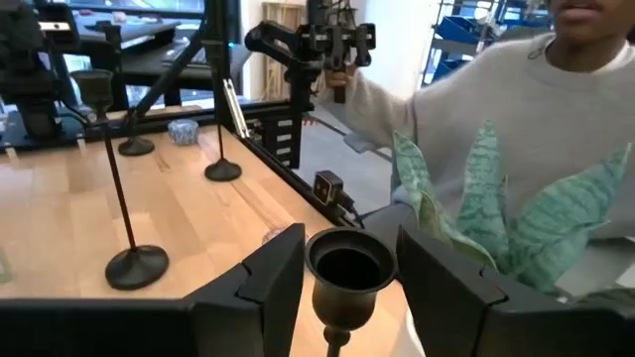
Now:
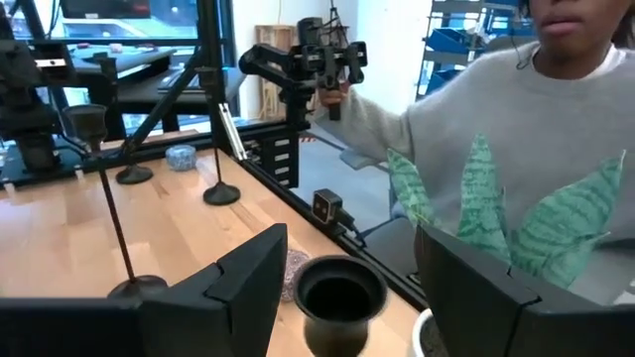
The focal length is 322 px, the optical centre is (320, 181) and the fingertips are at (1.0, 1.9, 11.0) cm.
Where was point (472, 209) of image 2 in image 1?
[474, 194]
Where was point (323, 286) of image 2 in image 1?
[334, 256]
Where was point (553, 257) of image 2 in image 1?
[550, 244]
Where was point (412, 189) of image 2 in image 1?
[415, 172]
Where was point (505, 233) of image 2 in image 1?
[504, 220]
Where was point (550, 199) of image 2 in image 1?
[552, 189]
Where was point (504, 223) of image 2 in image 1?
[504, 210]
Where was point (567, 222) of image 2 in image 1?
[566, 212]
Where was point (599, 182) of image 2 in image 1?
[602, 175]
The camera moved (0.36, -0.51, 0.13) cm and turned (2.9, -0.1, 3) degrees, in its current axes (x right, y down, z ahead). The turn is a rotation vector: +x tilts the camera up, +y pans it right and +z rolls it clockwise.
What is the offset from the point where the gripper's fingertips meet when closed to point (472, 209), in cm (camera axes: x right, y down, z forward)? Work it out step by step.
Same point in image 1: (474, 194)
Lens distortion: small
Corrected for the turn = (474, 194) rotated by (-2.9, 0.1, -3) degrees = (476, 202)
Parallax in y = 202 - 209 = -7 px, too small to triangulate
Estimated depth ≈ 23.8 cm
Right of the camera = (x - centre x) · depth / focal length = (472 - 320) · 23.8 / 322 = 11.2 cm
Down from the camera = (y - centre y) · depth / focal length = (209 - 181) · 23.8 / 322 = 2.1 cm
Offset = (right, down, depth) - fingertips = (11.2, 2.1, 23.8) - (1.0, 1.9, 11.0) = (10.2, 0.2, 12.8) cm
Would closing now pinch that exact spot? no
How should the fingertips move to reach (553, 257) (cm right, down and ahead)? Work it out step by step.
Same point in image 1: (550, 244)
Lens distortion: small
Corrected for the turn = (550, 244) rotated by (-2.9, 0.1, -3) degrees = (557, 249)
Parallax in y = 249 - 257 = -8 px, too small to triangulate
Estimated depth ≈ 21.1 cm
Right of the camera ≈ 15.5 cm
Down from the camera ≈ 5.0 cm
Offset = (right, down, depth) - fingertips = (15.5, 5.0, 21.1) - (1.0, 1.9, 11.0) = (14.5, 3.1, 10.1) cm
Would closing now pinch that exact spot? no
